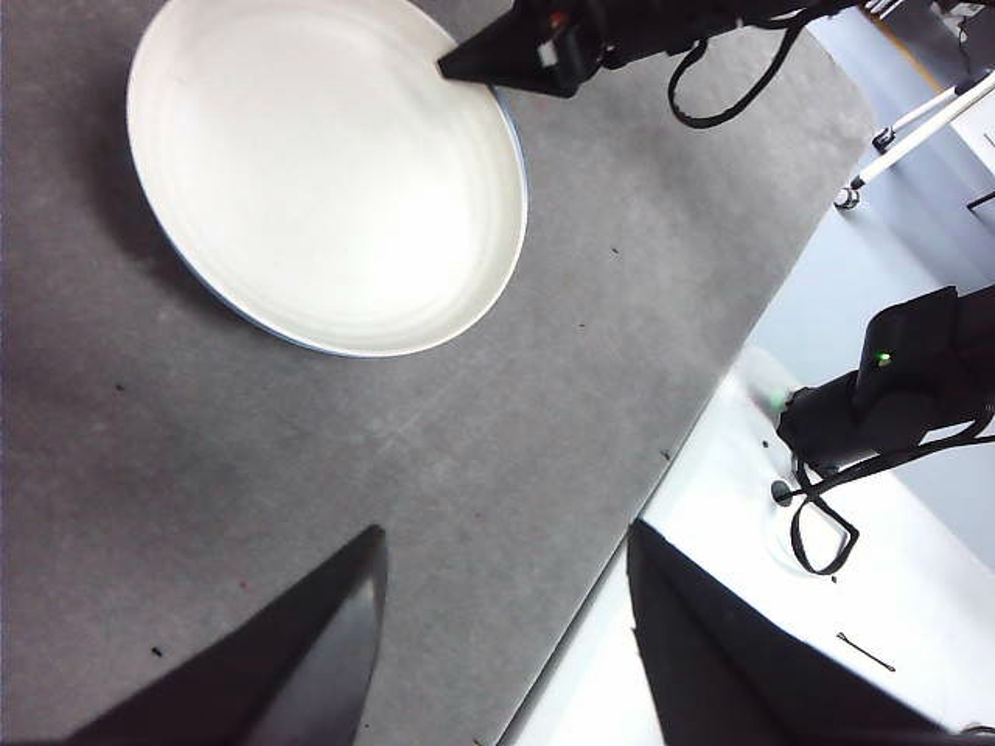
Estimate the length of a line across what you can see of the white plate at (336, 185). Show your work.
Physical size ≈ 21.1 cm
Opposite edges: (140, 177), (523, 177)
Apparent size = 523 − 140 = 383 px
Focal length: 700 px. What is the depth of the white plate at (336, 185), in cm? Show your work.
Distance from the camera = focal length × physical size / apparent size = 700 × 21.1 / 383 = 38.6 cm
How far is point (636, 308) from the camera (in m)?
0.524
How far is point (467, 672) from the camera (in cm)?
36.2
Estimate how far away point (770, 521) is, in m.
0.500
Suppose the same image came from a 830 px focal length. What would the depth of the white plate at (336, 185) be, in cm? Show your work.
Distance from the camera = focal length × physical size / apparent size = 830 × 21.1 / 383 = 45.7 cm
